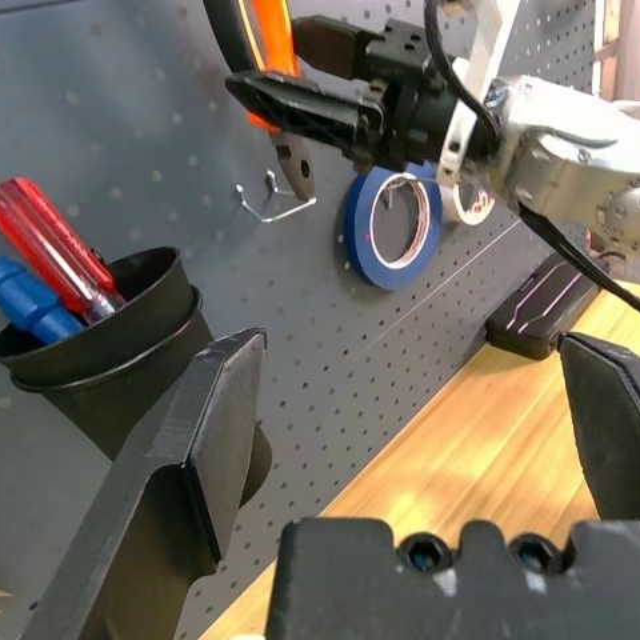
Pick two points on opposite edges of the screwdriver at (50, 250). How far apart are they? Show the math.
True size ≈ 2.4 cm
Edges: (32, 266), (73, 232)
Size in pixels = √((73 − 32)² + (266 − 232)²) = 53 px
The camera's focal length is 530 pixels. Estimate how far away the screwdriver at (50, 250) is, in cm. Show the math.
Depth = focal length × true size / size in pixels = 530 × 2.4 / 53 = 24.0 cm
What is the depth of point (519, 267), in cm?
66.7
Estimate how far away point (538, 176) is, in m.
0.266
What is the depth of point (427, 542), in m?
0.061
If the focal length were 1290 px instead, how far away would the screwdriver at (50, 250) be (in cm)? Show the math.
Depth = focal length × true size / size in pixels = 1290 × 2.4 / 53 = 58.4 cm
